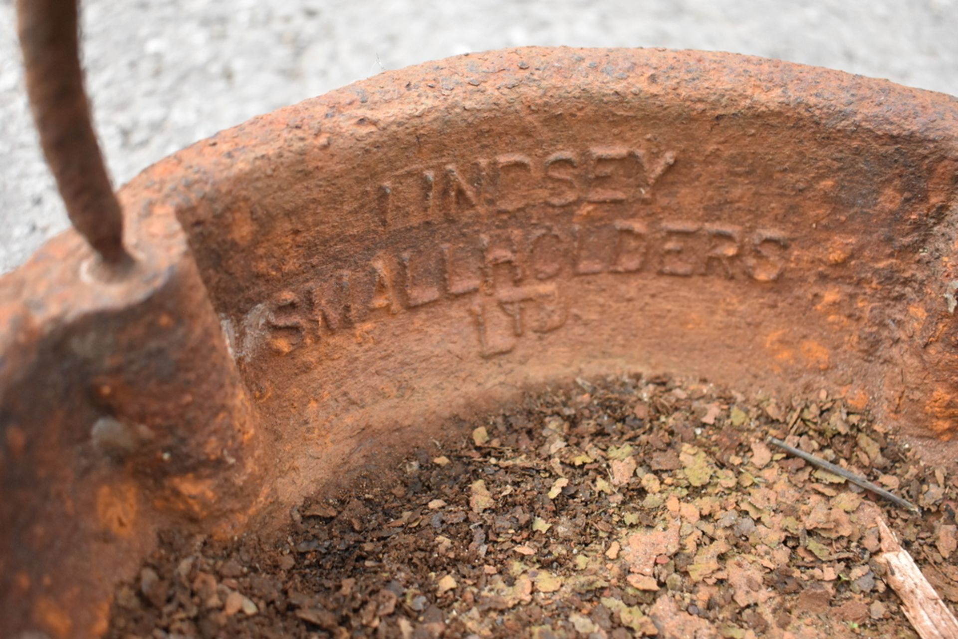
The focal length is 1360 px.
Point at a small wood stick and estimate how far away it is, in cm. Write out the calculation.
Pixel: (845, 475)
Opposite edges: (768, 439), (920, 512)
Size in the image = √((920 - 768)² + (512 - 439)²) = 169 px
Real size ≈ 4.2 cm
Distance from the camera = focal length × real size / size in the image = 1360 × 4.2 / 169 = 33.8 cm
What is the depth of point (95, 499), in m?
0.273
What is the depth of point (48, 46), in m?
0.241
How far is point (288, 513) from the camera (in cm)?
31.7
